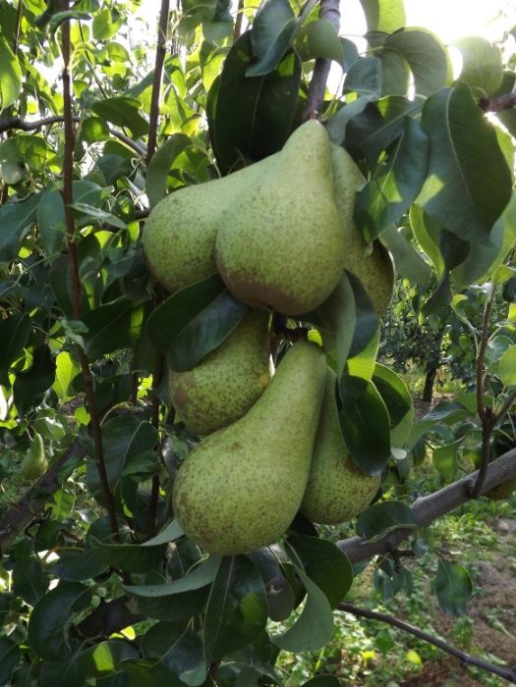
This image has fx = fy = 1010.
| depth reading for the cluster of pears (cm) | 55.4 |
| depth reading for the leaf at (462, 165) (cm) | 47.8 |
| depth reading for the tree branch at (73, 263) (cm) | 58.9 |
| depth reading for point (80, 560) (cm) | 70.7 |
